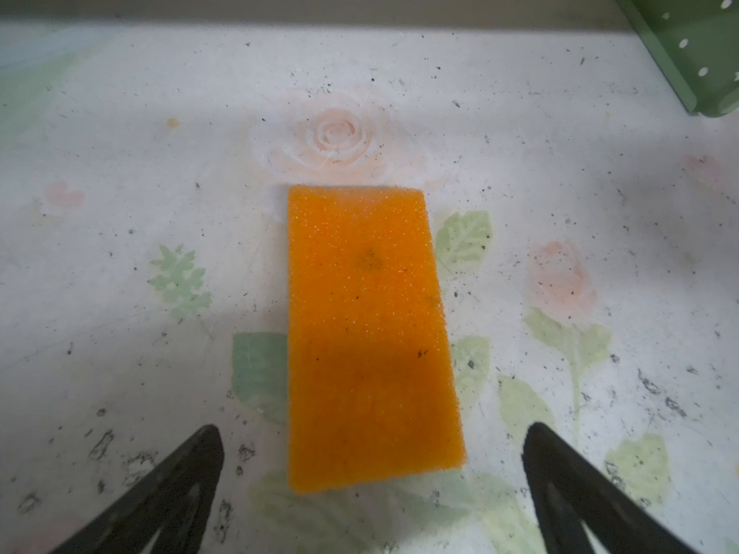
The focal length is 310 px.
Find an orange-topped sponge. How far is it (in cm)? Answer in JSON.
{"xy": [372, 399], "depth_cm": 12.2}
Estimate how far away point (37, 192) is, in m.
0.14
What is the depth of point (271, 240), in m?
0.16
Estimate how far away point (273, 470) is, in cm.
12.5
